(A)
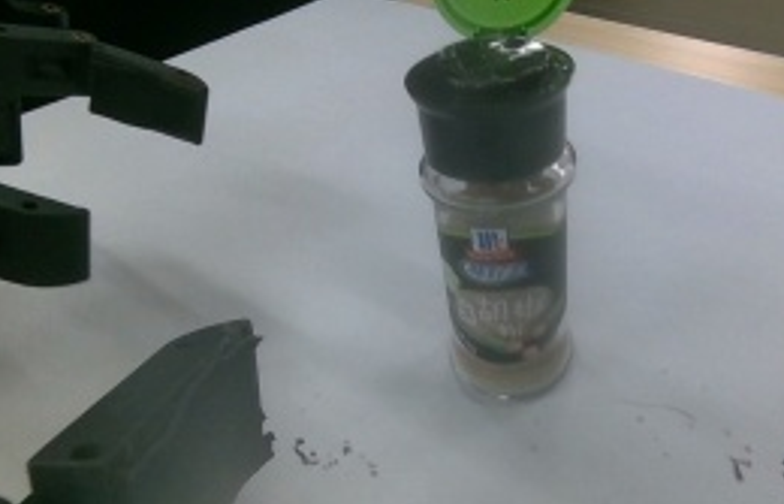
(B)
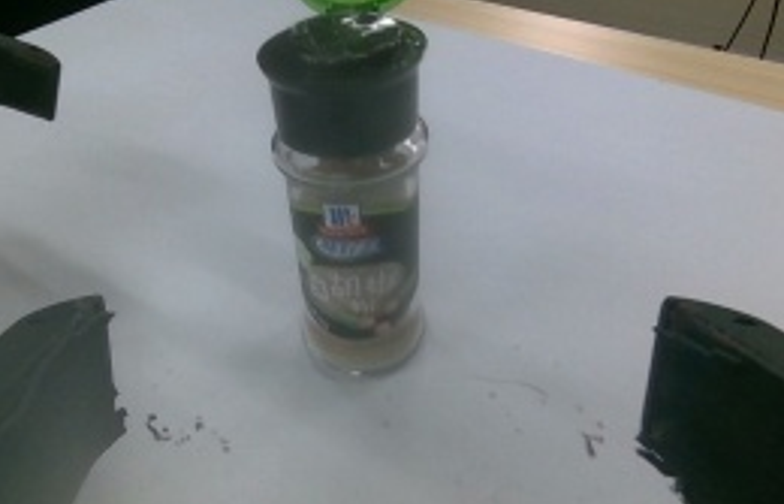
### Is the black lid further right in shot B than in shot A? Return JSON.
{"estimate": "no"}

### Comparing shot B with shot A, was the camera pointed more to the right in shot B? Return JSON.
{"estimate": "yes"}

